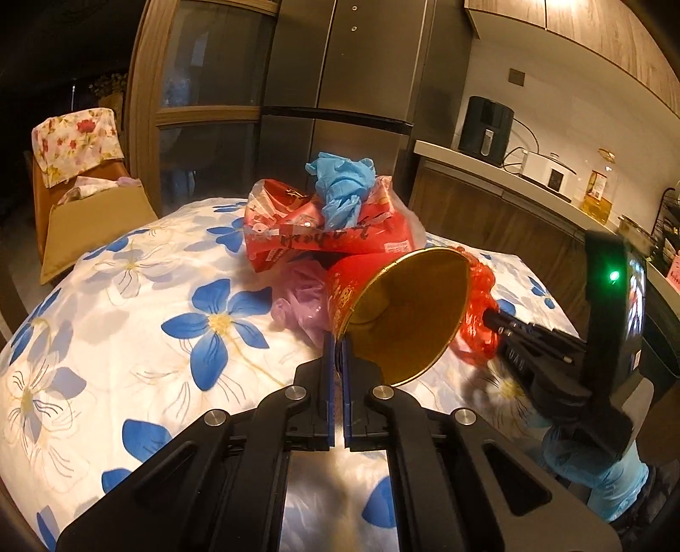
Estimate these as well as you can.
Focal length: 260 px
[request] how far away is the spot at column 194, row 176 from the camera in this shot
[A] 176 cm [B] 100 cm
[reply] B
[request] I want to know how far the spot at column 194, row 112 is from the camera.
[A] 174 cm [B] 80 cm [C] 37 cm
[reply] B
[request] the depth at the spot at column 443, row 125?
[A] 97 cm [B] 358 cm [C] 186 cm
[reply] A
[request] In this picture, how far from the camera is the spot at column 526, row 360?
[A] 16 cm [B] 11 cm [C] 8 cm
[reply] B
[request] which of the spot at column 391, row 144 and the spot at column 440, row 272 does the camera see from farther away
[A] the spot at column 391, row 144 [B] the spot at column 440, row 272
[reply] A
